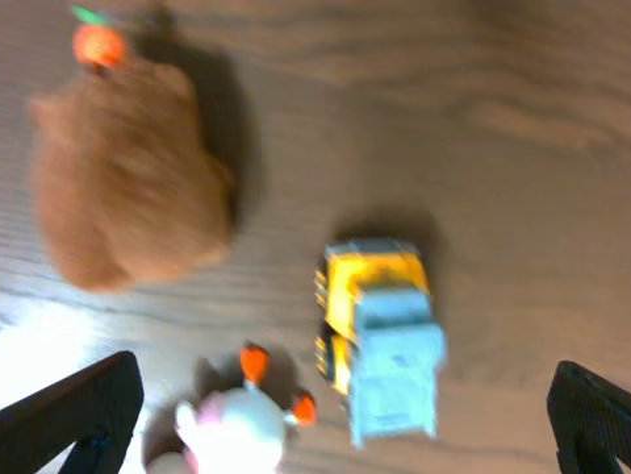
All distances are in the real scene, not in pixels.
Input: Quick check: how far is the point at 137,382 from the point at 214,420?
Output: 163 mm.
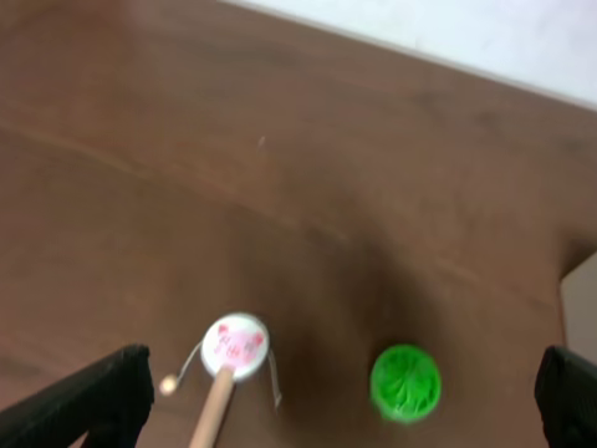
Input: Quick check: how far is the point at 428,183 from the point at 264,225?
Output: 184 mm.
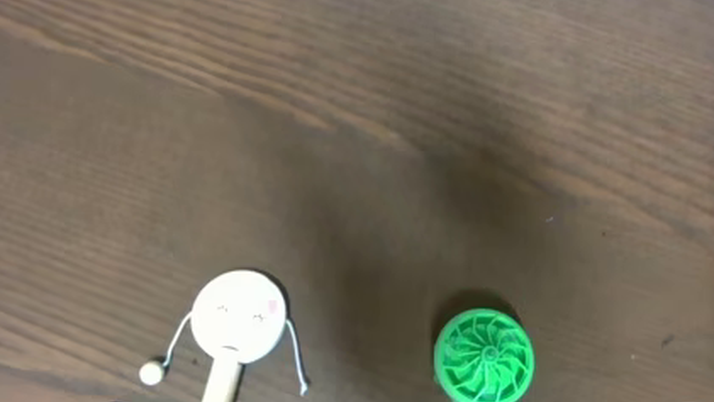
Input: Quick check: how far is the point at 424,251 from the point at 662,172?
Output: 165 mm.
